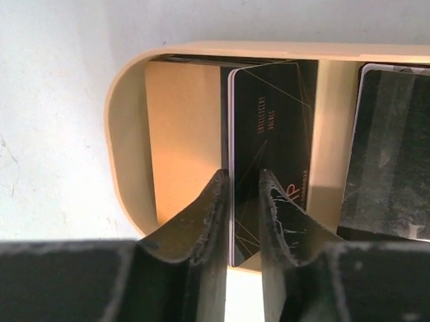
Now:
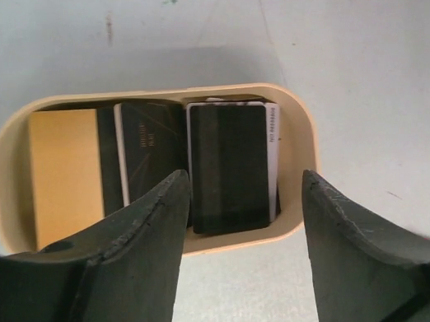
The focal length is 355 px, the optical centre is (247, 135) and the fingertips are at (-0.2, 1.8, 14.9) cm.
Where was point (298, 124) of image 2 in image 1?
out of view
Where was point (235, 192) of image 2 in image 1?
[410, 210]
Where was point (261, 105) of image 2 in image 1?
out of view
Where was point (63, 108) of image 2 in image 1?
[185, 57]
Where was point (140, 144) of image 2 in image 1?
[257, 126]
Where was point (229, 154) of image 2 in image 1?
[417, 154]
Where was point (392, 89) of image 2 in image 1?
out of view
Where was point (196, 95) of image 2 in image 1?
[379, 57]
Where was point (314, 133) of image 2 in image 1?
out of view
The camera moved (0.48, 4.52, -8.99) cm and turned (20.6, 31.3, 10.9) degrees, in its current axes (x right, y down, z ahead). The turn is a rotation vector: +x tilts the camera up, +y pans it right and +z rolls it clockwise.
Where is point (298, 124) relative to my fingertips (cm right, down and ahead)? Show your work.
In image 1: out of view, so can't triangulate
Depth ≈ 24.9 cm
Right of the camera = (x - centre x) × depth / focal length = (298 - 247) × 24.9 / 355 = 3.6 cm
Down from the camera = (y - centre y) × depth / focal length = (124 - 135) × 24.9 / 355 = -0.8 cm
Offset = (right, down, depth) - fingertips = (3.6, -0.8, 24.9) - (-0.2, 1.8, 14.9) = (3.8, -2.6, 10.0) cm
Would closing now pinch that exact spot? no
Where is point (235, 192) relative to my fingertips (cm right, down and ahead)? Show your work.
In image 1: (410, 210)
Lens distortion: small
With the camera's turn undone = (410, 210) rotated by (-20.6, -31.3, -10.9) degrees = (236, 330)
Disparity in y = 330 - 192 = 138 px
Pixels from centre = 330 - 135 = 195 px
Depth = (focal length × move down - pixels from centre × move ahead) / disparity = (355 × 4.52 - 195 × (-8.99)) / 138 = (1604.6 - (-1753.05)) / 138 = 3357.65 / 138 = 24.3 cm
Right of the camera = (x - centre x) × depth / focal length = (235 - 247) × 24.3 / 355 = -0.8 cm
Down from the camera = (y - centre y) × depth / focal length = (192 - 135) × 24.3 / 355 = 3.9 cm
Offset = (right, down, depth) - fingertips = (-0.8, 3.9, 24.3) - (-0.2, 1.8, 14.9) = (-0.6, 2.1, 9.4) cm
Would closing now pinch that exact spot? no
